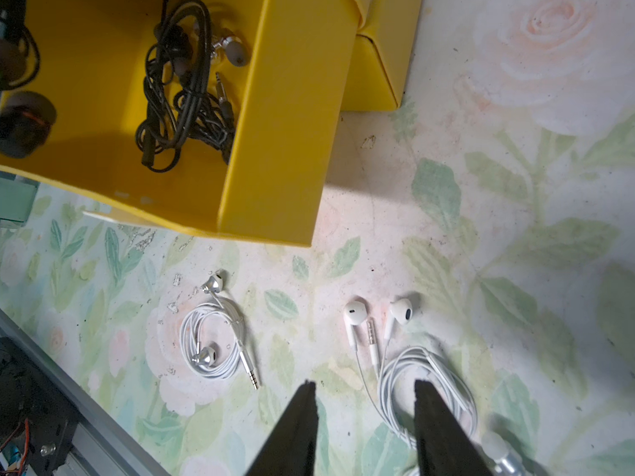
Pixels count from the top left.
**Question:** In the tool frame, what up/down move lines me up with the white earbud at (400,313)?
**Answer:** Move the gripper 39 mm down.

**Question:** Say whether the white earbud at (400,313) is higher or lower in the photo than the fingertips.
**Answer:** In the photo, the white earbud at (400,313) appears higher than the fingertips.

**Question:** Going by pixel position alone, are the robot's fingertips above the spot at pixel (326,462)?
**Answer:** Yes.

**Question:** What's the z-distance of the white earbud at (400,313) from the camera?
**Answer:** Looks like 185 mm.

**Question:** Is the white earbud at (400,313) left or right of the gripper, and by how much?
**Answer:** 27 mm right, approximately.

